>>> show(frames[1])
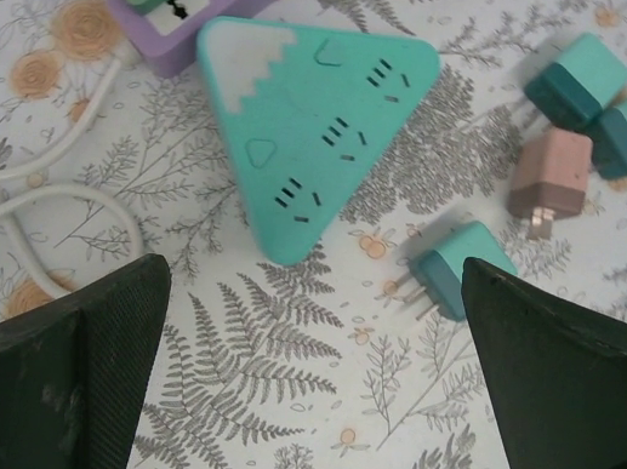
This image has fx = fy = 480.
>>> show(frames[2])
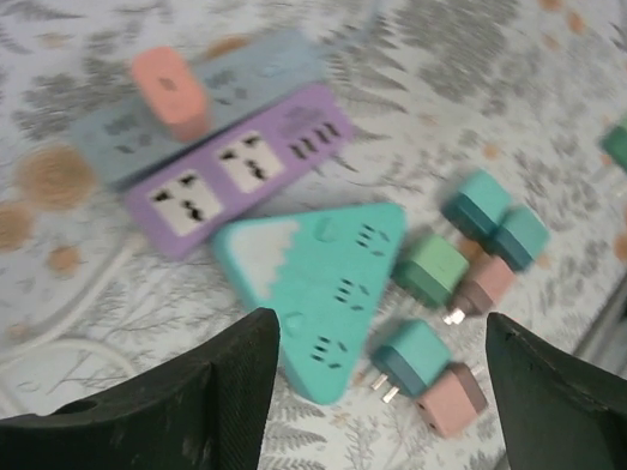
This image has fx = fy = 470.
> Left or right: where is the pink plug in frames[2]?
right
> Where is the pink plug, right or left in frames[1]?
right
